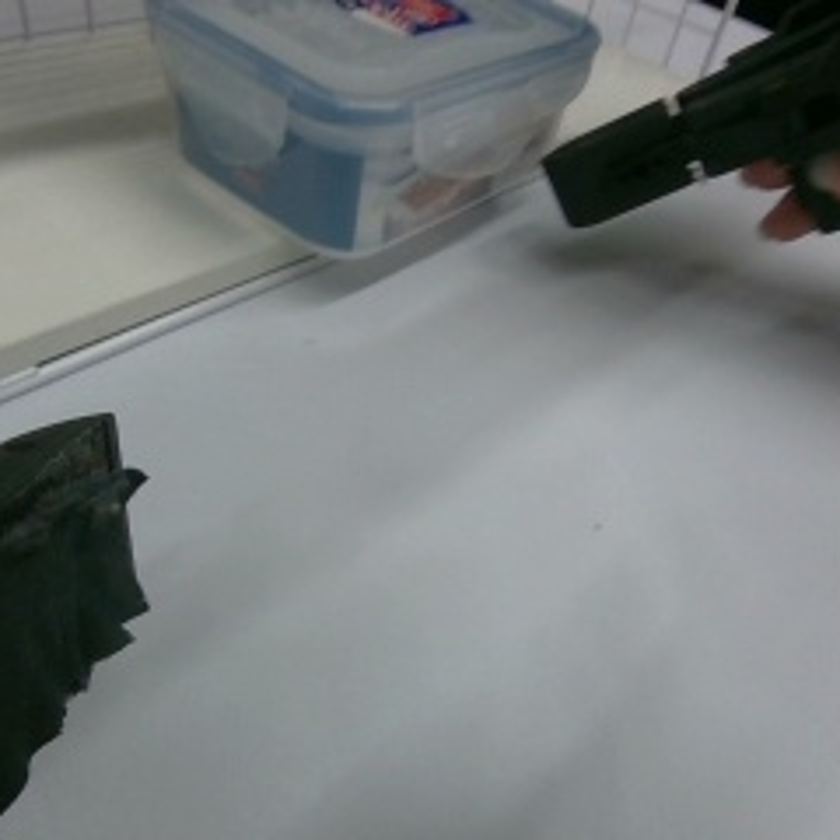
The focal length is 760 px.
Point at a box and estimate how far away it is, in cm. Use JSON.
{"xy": [372, 110], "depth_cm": 18.5}
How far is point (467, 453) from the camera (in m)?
0.198
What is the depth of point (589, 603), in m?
0.172
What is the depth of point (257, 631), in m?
0.154
